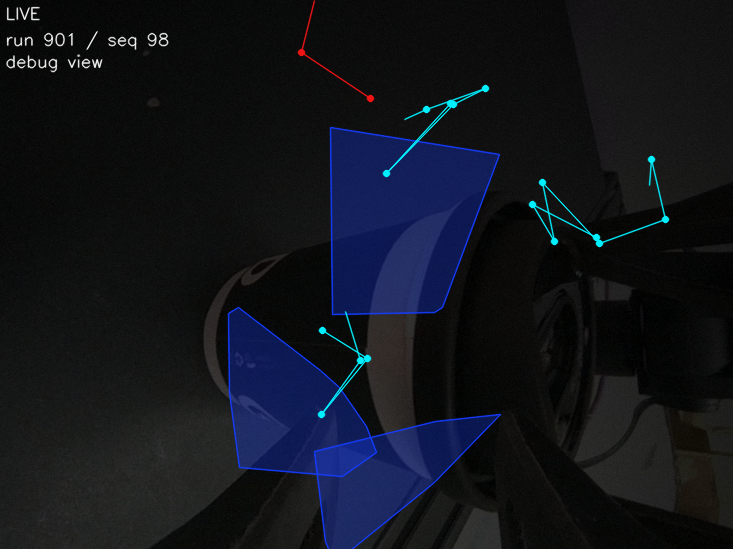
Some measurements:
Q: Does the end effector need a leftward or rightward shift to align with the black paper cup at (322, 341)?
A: left
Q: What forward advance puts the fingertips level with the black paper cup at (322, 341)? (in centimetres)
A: 4.5
